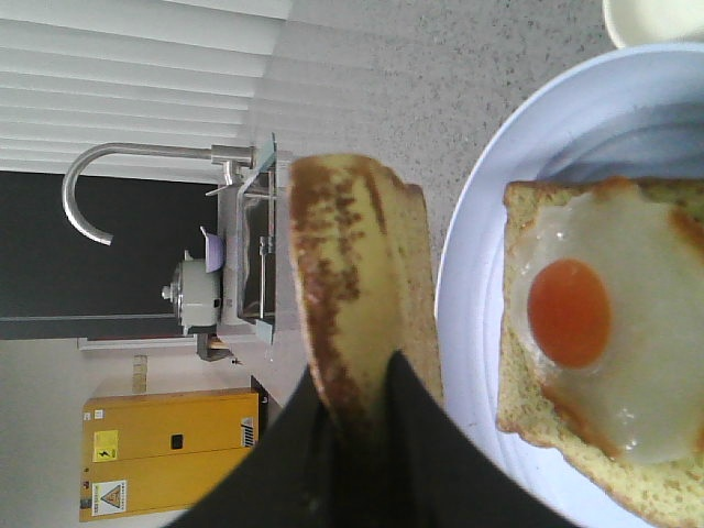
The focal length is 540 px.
* **pixel (353,194) camera depth:** 0.100 m
* **nearest to cam (pixel (129,107)|pixel (668,304)):** Pixel (668,304)
* **nearest pick (pixel (365,400), pixel (513,18)):** Pixel (365,400)
* **pixel (469,398) camera distance:** 0.284 m
